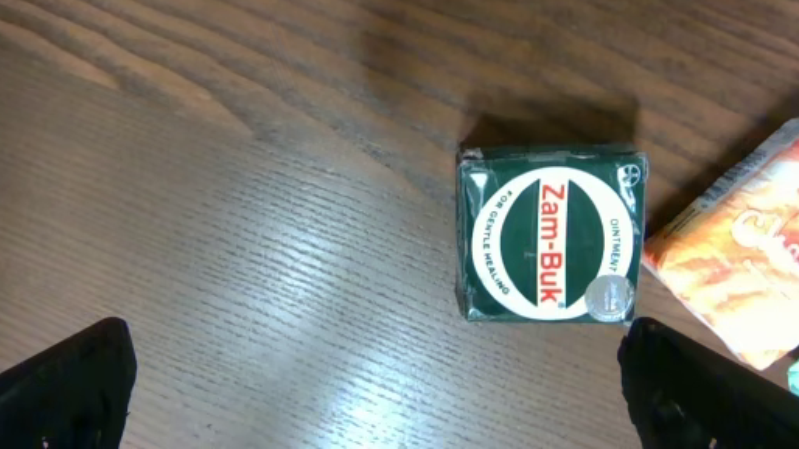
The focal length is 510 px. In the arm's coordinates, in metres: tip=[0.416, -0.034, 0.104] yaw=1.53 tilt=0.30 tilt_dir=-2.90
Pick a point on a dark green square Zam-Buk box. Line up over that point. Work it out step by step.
Dark green square Zam-Buk box: at (549, 199)
Going straight down, the gripper lands at: (393, 208)
Offset right in the picture ≈ 0.054 m
Offset up in the picture ≈ 0.012 m
Picture right, in the arm's axes = (cos(yaw), sin(yaw)) = (cos(1.53), sin(1.53)) = (0.041, 0.999)
Picture up, in the arm's axes = (-sin(yaw), cos(yaw)) = (-0.999, 0.041)
Move = offset right * picture right + offset up * picture up = 0.054 * (0.041, 0.999) + 0.012 * (-0.999, 0.041) = (-0.010, 0.054) m
Target = tip + move = (0.416, -0.034) + (-0.010, 0.054) = (0.406, 0.020) m
Distance to move = sqrt((-0.010)^2 + 0.054^2) = 0.055 m
Lined up to begin with (within 0.02 m)? 0.055 >= 0.02, so no
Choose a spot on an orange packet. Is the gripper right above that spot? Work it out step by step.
Orange packet: at (757, 257)
Going straight down, the gripper lands at: (393, 208)
Offset right in the picture ≈ 0.122 m
Offset up in the picture ≈ -0.005 m
Picture right, in the arm's axes = (cos(yaw), sin(yaw)) = (cos(1.53), sin(1.53)) = (0.041, 0.999)
Picture up, in the arm's axes = (-sin(yaw), cos(yaw)) = (-0.999, 0.041)
Move = offset right * picture right + offset up * picture up = 0.122 * (0.041, 0.999) + (-0.005) * (-0.999, 0.041) = (0.010, 0.122) m
Target = tip + move = (0.416, -0.034) + (0.010, 0.122) = (0.426, 0.088) m
Distance to move = sqrt(0.010^2 + 0.122^2) = 0.122 m
Lined up (within 0.02 m)? 0.122 >= 0.02, so no
